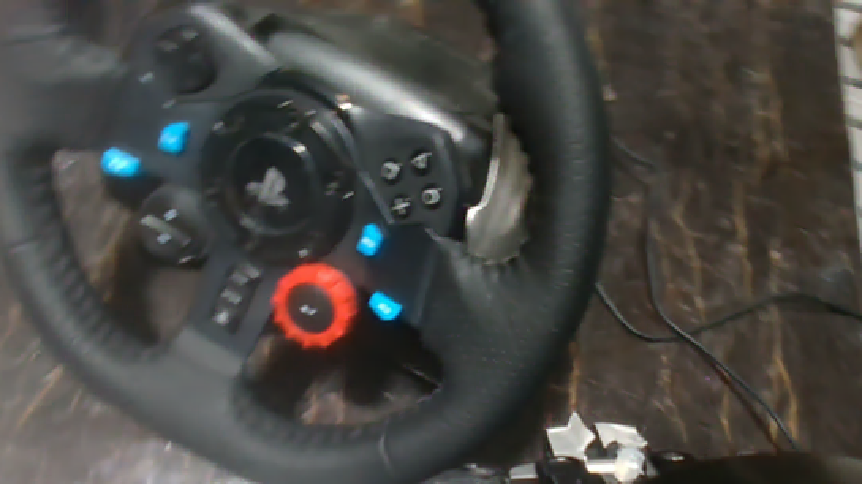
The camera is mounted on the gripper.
Q: Turn the image upside down: which of the red round knob or the steering wheel would now appear higher?
A: the red round knob
Q: Someone directly in front of the camera, looking back at it, wants to face the steering wheel. Should they turn left or right?
A: right
Q: Which is nearer to bumping into the bottom border of the picture: the steering wheel or the red round knob?
A: the red round knob
